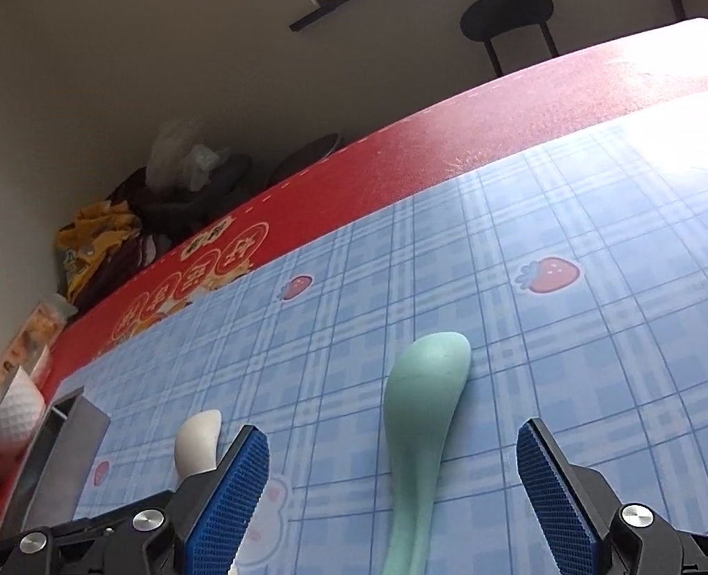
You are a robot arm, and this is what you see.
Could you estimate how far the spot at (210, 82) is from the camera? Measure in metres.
1.111 m.

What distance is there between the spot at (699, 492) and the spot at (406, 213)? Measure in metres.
0.248 m.

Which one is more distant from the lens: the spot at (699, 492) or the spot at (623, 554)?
The spot at (699, 492).

